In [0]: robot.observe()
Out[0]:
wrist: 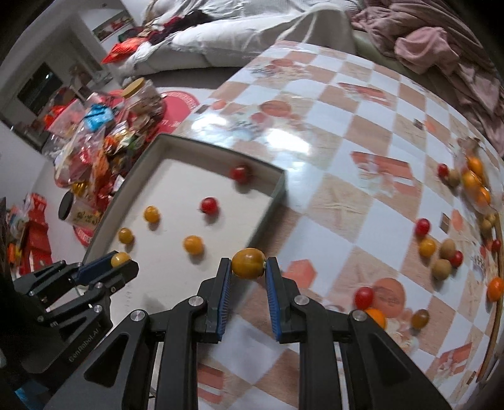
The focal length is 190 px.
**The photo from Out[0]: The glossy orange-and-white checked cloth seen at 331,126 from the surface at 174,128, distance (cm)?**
57

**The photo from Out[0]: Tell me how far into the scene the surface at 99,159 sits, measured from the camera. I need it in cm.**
48

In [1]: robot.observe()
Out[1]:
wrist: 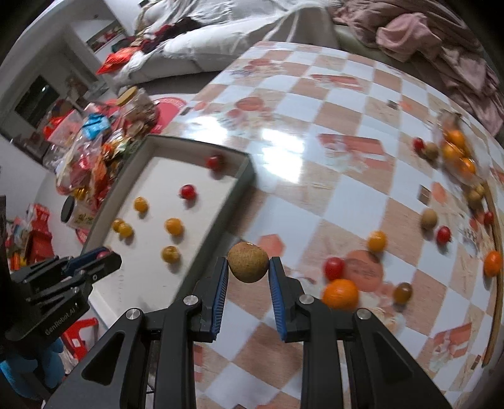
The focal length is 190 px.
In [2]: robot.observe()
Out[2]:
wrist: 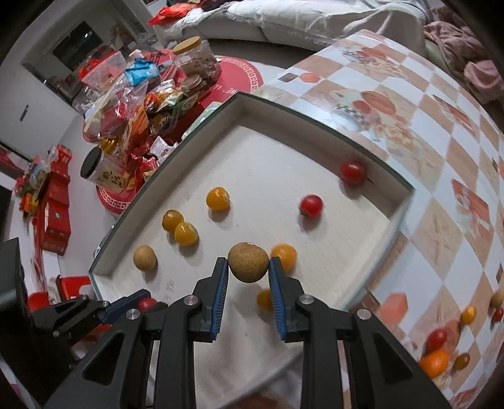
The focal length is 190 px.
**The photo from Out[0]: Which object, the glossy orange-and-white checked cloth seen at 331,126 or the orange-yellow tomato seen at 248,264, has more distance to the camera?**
glossy orange-and-white checked cloth

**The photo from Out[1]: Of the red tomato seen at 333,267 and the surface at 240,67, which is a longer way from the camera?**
surface at 240,67

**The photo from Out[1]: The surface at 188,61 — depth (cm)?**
107

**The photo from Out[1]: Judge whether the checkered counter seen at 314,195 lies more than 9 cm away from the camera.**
Yes.

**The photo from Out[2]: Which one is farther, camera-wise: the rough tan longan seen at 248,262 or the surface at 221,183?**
surface at 221,183

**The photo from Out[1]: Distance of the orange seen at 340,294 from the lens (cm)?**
14

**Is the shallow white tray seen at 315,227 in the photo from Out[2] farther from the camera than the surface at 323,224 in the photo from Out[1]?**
No.

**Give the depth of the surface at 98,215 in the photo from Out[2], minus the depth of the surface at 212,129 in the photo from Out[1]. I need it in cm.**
80

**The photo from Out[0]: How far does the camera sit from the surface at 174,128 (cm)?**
61

